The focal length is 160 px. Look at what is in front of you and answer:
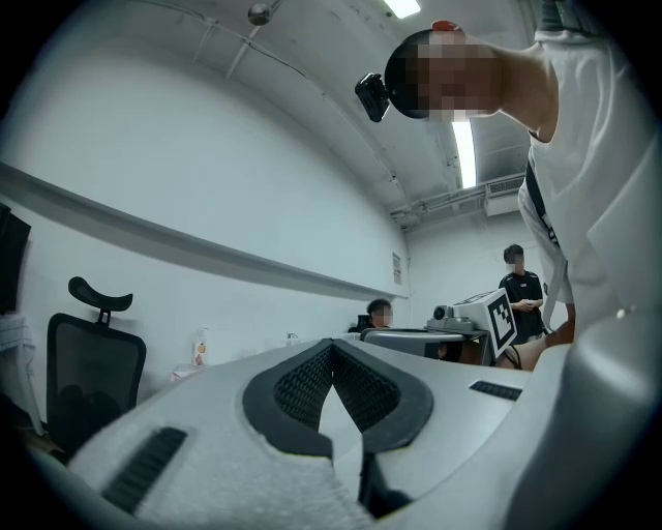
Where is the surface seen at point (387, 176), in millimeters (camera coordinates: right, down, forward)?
(865, -1340, 2202)

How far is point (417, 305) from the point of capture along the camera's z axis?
2968 millimetres

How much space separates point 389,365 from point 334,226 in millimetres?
1620

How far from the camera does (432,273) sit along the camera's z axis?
2920 millimetres

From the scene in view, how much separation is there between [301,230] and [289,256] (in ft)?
0.882

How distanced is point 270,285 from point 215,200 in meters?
0.715

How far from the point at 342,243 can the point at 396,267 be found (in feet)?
5.203

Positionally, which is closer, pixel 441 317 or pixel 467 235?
pixel 441 317

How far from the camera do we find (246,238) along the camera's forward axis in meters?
0.929

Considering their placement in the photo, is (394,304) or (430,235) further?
(430,235)

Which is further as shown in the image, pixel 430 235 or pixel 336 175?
pixel 430 235

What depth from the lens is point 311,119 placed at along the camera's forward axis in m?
1.473

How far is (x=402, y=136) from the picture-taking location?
1.695m

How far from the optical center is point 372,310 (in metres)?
1.633

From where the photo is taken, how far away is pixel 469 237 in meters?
2.536

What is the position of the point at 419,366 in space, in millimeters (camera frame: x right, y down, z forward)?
(42, 50, 61)

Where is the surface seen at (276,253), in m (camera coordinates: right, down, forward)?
(-0.396, -0.061, 1.075)

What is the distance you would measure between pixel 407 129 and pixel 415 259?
2.538 metres

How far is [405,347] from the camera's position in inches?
5.01

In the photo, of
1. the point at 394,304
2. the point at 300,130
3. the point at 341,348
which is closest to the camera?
the point at 341,348

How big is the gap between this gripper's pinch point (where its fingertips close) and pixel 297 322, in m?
1.301

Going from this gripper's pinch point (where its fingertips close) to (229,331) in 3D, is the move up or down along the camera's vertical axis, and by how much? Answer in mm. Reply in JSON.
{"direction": "down", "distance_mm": 412}

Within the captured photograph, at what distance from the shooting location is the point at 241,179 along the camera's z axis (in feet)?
3.100

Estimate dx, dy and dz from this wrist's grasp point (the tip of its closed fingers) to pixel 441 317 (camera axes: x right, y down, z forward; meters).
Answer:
(0.137, 0.021, 0.067)

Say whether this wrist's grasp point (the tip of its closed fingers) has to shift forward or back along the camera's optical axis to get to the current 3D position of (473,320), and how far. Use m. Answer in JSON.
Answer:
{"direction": "forward", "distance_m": 0.024}

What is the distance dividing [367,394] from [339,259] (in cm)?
153.2

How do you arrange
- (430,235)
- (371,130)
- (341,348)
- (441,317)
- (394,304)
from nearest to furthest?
1. (341,348)
2. (441,317)
3. (371,130)
4. (394,304)
5. (430,235)
